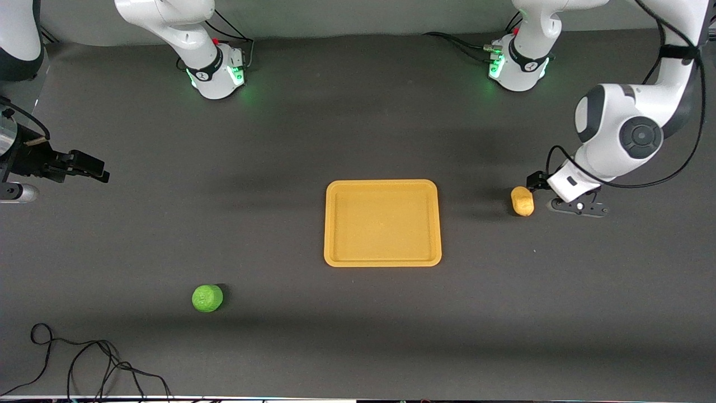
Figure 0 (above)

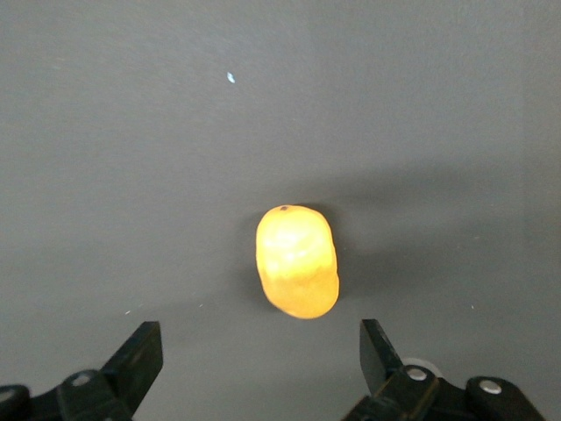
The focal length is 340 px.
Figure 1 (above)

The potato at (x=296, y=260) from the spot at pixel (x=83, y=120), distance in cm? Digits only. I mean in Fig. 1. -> 19.6
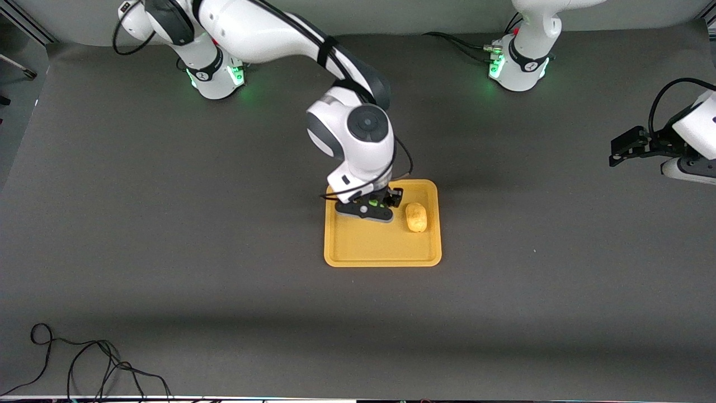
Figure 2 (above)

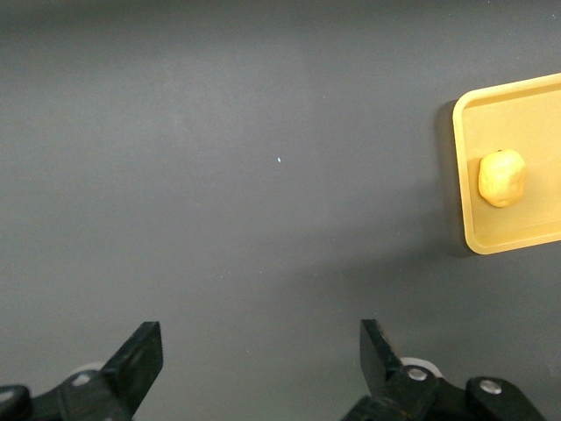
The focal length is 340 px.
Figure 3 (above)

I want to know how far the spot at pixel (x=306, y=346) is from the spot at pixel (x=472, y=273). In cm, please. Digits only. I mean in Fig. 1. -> 16.0
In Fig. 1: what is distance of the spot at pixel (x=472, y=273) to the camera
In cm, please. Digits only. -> 29.2
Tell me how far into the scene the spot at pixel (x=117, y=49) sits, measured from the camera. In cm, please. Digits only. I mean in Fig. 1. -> 24.8
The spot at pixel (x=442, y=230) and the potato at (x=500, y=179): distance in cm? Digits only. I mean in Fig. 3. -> 11.9
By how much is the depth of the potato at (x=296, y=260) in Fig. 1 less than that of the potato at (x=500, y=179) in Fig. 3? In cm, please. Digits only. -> 28.1
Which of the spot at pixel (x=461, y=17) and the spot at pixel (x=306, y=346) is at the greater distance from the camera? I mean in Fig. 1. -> spot at pixel (x=306, y=346)
